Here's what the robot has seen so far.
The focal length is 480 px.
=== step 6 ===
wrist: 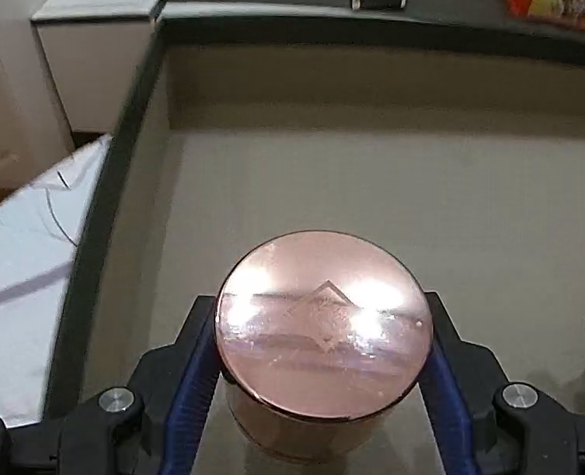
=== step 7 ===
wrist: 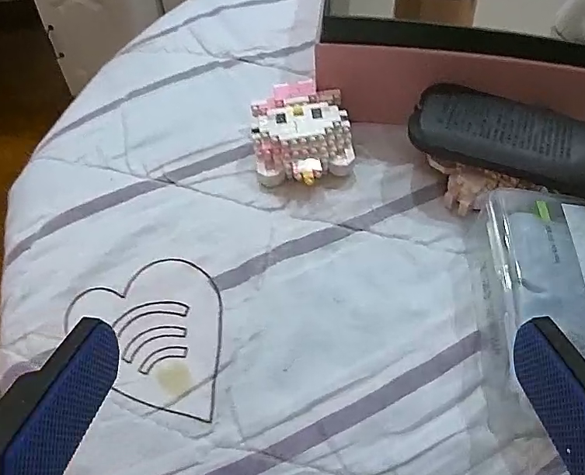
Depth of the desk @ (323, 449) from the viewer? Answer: 147 mm
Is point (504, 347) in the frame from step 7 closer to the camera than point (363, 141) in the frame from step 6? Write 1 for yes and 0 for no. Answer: 1
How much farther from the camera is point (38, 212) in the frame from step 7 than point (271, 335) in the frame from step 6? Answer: 109 mm
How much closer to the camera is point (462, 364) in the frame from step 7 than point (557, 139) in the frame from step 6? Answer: 78 mm
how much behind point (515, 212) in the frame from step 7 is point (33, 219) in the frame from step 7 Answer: 38 mm
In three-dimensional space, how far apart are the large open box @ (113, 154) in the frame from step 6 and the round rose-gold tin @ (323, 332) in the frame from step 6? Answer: 101 mm
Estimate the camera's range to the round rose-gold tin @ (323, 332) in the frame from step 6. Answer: 96 mm
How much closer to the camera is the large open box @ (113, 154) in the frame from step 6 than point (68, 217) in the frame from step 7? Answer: 47 mm
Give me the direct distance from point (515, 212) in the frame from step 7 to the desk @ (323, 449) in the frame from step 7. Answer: 109 mm
